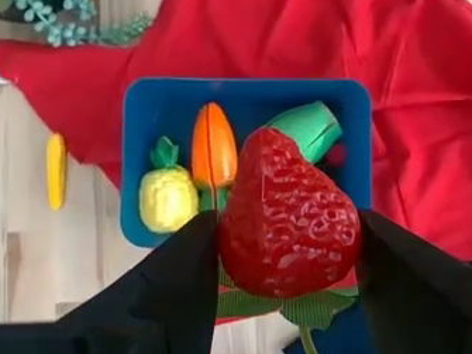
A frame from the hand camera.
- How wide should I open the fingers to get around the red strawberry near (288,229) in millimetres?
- 30 mm
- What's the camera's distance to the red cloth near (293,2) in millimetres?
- 414 mm
